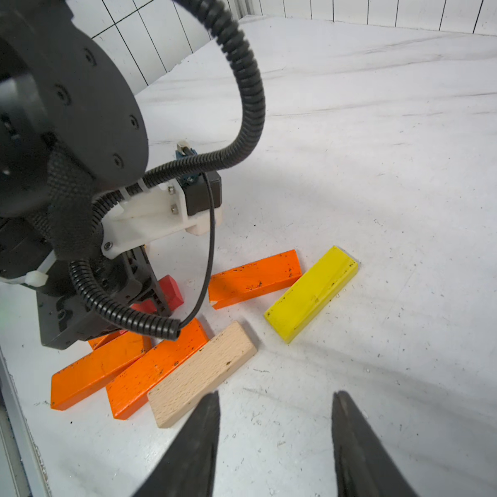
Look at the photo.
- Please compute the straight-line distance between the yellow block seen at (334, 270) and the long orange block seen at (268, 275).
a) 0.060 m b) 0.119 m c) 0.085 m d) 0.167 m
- a) 0.060 m
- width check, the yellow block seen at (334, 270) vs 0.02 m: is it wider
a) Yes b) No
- a) Yes
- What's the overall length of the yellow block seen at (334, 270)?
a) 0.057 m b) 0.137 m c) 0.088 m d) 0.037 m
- c) 0.088 m
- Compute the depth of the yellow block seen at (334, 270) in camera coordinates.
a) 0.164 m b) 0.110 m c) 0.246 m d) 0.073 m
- c) 0.246 m
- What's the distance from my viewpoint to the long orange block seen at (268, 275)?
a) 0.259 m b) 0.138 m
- a) 0.259 m
